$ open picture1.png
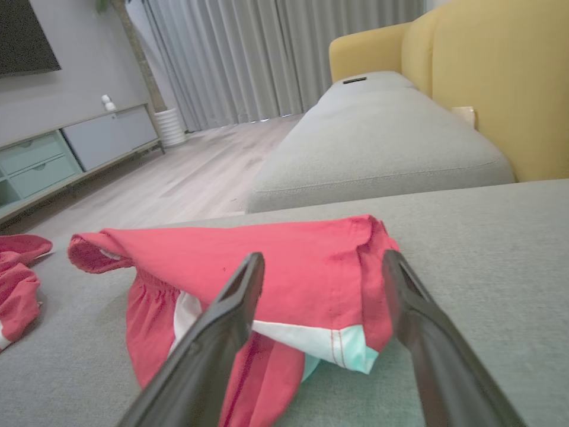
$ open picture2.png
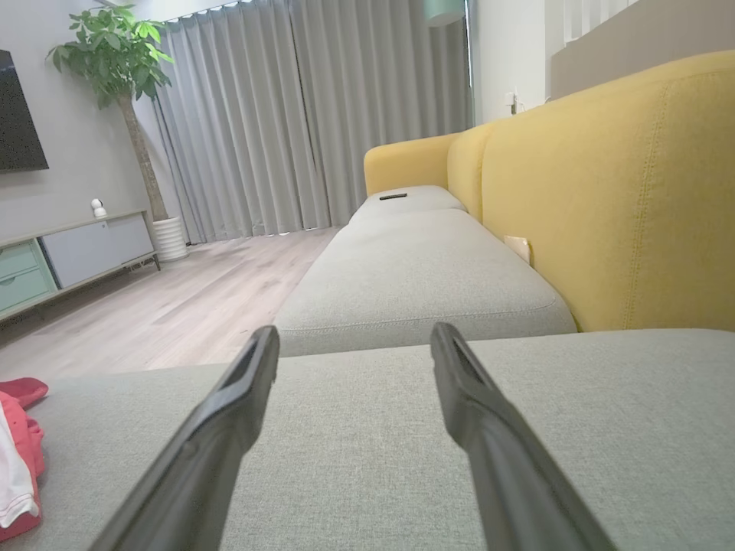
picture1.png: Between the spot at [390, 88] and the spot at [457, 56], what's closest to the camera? The spot at [457, 56]
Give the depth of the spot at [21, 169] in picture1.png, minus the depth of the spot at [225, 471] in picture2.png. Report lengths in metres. 1.841 metres
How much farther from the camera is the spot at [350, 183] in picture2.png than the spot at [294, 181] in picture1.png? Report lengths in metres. 3.198 metres
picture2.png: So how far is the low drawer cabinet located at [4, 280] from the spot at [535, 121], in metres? 2.441 metres
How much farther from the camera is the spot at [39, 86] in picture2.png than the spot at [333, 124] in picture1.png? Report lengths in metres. 1.600 metres
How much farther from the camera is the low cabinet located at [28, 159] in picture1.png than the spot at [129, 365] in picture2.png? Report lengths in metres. 0.575 metres
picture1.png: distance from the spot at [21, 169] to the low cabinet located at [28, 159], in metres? 0.081 metres
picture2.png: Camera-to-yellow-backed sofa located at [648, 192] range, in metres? 0.512 metres
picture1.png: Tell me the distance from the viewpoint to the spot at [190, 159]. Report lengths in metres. 2.688 metres
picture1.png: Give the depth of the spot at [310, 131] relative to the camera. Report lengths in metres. 0.880 metres
